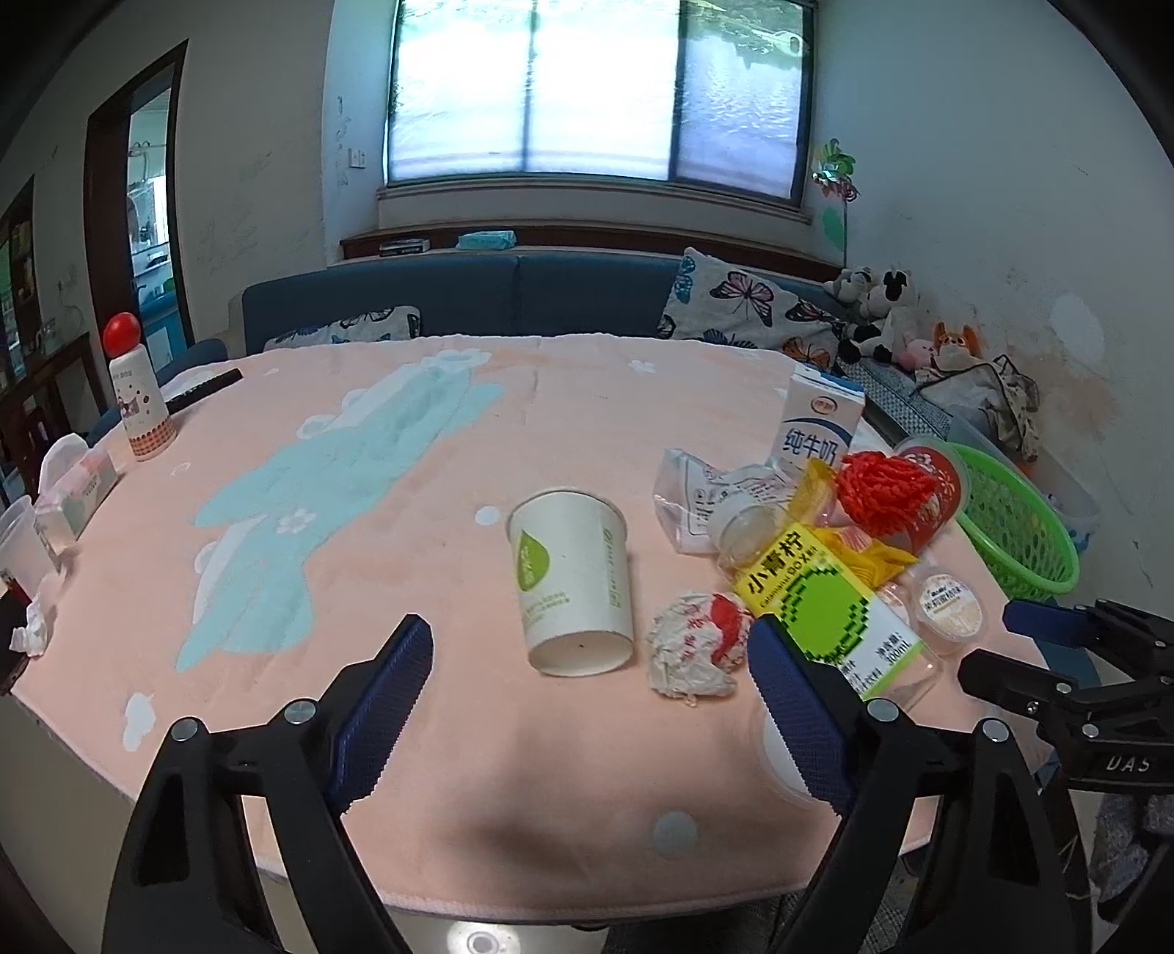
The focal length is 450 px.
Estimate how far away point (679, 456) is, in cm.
30.8
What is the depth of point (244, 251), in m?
1.155
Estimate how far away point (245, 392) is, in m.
0.500
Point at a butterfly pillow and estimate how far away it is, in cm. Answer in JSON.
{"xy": [719, 303], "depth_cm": 120.5}
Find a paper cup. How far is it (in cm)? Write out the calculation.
Location: (569, 538)
Opposite edges: (559, 489), (590, 674)
Apparent size = √((590 − 559)² + (674 − 489)²) = 188 px
True size ≈ 10.0 cm
Depth = focal length × true size / apparent size = 450 × 10.0 / 188 = 23.9 cm
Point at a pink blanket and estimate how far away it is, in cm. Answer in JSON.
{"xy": [523, 793], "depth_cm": 17.4}
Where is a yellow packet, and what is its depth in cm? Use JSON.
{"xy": [874, 561], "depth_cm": 24.3}
